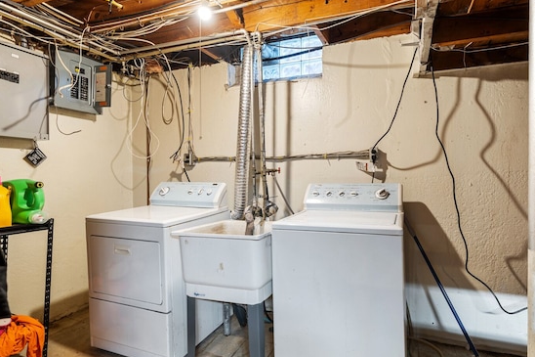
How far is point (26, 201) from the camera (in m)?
1.802
